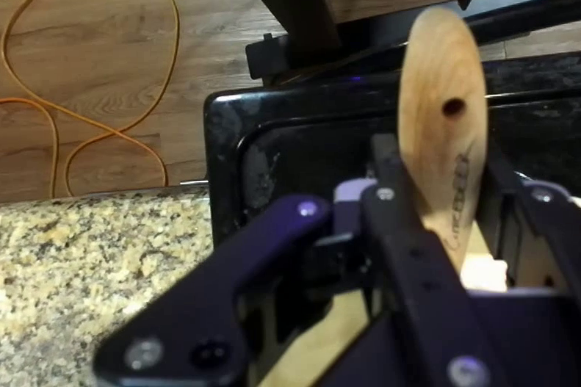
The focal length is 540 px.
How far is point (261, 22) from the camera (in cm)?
127.3
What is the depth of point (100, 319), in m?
0.396
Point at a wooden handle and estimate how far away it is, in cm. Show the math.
Pixel: (442, 103)
Endpoints: (399, 139), (486, 139)
Apparent size = 486 − 399 = 87 px
Actual size ≈ 2.4 cm
Depth = focal length × actual size / apparent size = 540 × 2.4 / 87 = 14.9 cm
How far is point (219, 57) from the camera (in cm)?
127.5
